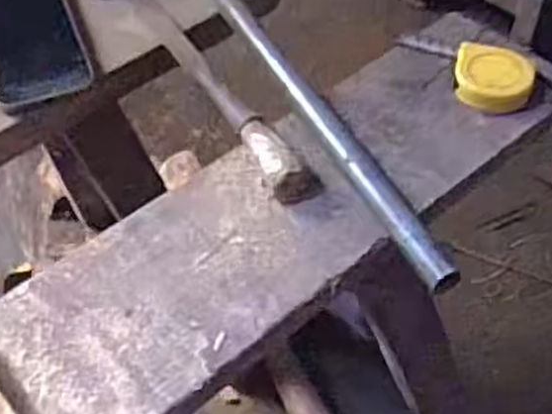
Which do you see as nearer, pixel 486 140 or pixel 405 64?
pixel 486 140

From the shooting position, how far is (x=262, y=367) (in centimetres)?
97.1

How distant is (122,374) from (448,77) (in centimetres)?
33.1

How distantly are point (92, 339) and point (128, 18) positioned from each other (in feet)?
0.985

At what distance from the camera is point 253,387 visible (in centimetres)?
95.9

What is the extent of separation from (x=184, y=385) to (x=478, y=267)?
26.07 inches

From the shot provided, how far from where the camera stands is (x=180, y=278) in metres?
0.498

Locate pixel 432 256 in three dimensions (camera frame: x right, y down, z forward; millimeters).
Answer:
(95, 30, 473)

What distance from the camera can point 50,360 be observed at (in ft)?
1.523

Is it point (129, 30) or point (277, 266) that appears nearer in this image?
point (277, 266)

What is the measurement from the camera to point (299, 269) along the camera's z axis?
1.625 ft

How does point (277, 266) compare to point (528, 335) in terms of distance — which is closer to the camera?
point (277, 266)

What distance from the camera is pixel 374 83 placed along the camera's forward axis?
0.608 meters

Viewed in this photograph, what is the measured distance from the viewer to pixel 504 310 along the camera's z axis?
0.984 meters

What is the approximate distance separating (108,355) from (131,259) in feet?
0.229

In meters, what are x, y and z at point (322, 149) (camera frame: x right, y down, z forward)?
(0.033, -0.041, 0.548)

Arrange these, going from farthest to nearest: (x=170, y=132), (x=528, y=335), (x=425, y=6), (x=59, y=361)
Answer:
(x=425, y=6)
(x=170, y=132)
(x=528, y=335)
(x=59, y=361)

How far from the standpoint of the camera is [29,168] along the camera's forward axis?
1.186 metres

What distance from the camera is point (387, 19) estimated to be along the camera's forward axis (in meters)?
1.424

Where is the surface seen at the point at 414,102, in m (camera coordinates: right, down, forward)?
(0.106, -0.079, 0.591)

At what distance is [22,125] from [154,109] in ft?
2.113

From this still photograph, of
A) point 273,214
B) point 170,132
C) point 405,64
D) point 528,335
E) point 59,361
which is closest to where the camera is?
point 59,361

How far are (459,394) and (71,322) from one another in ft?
1.813
